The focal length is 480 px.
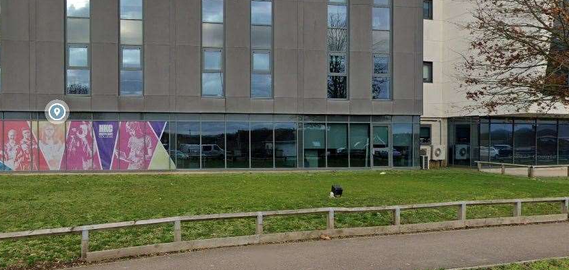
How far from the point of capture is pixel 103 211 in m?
12.4

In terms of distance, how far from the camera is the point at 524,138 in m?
27.2

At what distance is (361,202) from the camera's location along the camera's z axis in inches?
503

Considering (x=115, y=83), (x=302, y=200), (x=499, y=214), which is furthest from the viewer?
(x=115, y=83)

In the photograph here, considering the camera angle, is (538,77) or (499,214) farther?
(538,77)

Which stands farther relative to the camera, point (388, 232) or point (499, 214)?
point (499, 214)

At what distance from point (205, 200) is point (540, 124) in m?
22.3

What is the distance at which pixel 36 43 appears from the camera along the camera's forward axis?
23.0 m

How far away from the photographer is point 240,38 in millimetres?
23920

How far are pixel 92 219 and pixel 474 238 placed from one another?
326 inches

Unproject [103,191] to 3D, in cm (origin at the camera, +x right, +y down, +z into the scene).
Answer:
(-584, 180, 1628)

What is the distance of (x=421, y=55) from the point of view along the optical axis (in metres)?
25.2

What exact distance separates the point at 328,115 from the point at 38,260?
17.9 m

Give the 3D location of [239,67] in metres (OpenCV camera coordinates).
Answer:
(-2.17, -3.38, 23.93)

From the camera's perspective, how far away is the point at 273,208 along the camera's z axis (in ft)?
39.6

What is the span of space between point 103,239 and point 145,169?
1455 centimetres

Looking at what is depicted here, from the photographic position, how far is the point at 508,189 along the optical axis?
608 inches

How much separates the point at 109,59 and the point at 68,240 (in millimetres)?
15445

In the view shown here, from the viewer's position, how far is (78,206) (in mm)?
13216

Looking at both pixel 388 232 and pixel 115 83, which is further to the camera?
pixel 115 83

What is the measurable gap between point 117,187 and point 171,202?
451 cm

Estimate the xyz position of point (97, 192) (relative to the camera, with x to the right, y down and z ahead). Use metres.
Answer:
(-5.89, 1.81, 15.98)

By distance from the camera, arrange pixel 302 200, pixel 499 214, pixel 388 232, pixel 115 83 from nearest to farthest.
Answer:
pixel 388 232, pixel 499 214, pixel 302 200, pixel 115 83
